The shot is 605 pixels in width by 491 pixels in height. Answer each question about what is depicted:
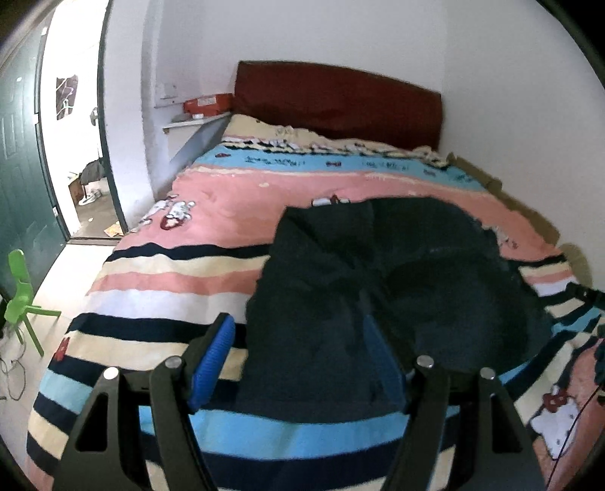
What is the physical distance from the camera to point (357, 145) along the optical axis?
1.25 meters

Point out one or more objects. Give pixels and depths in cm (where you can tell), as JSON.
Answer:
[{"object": "green chair", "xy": [23, 298]}, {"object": "dark navy garment", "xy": [378, 272]}, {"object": "open green door", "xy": [23, 170]}, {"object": "striped bedspread", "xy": [189, 212], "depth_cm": 50.9}, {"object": "orange box", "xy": [208, 104], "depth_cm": 105.7}, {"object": "dark red headboard", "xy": [340, 98], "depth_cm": 120.6}]

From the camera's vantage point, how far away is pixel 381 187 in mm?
781

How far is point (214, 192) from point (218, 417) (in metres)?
0.58

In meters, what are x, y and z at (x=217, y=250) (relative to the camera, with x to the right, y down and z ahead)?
(-0.146, -0.007, 0.391)

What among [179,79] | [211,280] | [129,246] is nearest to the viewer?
[211,280]

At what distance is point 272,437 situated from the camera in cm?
16.7

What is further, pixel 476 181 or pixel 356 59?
pixel 356 59

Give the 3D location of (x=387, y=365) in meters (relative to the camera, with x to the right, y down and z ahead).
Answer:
(0.035, 0.045, 0.080)

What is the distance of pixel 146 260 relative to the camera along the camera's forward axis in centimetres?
35.1

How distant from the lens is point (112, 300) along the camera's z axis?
0.913ft

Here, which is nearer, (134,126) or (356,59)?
(134,126)

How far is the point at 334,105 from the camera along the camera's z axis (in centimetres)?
122.9

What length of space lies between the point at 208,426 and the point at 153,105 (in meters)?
1.23

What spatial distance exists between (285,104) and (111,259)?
1.30m

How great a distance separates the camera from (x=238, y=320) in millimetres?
284

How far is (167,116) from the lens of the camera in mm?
921

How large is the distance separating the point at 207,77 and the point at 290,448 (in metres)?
1.84
